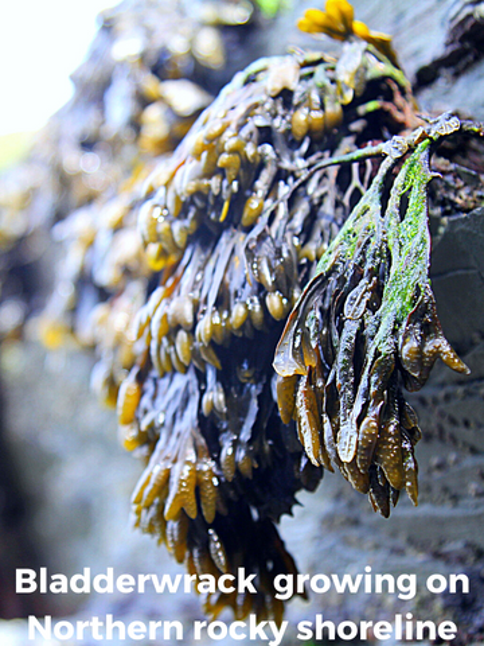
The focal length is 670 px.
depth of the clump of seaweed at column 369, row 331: 29.7 cm.
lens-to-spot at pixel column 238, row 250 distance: 36.3 cm.
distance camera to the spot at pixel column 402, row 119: 37.6 cm.
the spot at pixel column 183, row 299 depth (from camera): 37.5 cm.
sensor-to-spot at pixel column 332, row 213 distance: 36.1 cm.
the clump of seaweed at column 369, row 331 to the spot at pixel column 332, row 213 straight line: 9.0 cm.
